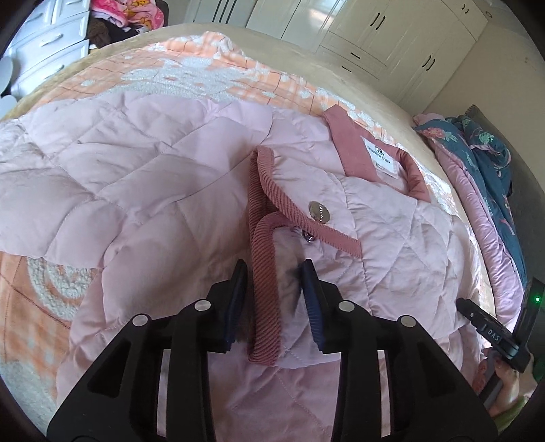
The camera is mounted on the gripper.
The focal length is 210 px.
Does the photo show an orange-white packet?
No.
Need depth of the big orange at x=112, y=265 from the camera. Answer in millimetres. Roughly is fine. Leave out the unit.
No big orange visible.
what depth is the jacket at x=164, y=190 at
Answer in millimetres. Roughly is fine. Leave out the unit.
119
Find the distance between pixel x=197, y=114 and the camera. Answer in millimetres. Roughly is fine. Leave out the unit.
174
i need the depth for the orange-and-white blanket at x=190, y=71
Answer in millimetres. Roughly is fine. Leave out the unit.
276
